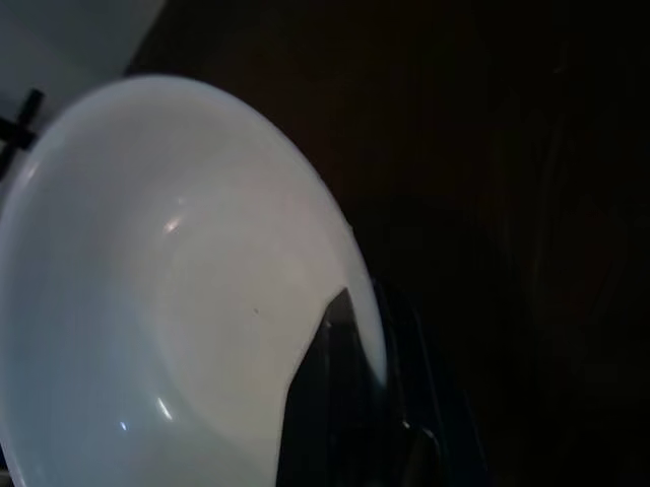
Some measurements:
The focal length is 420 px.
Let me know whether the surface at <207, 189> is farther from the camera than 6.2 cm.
Yep

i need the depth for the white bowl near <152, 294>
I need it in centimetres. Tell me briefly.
15.0 cm, roughly.

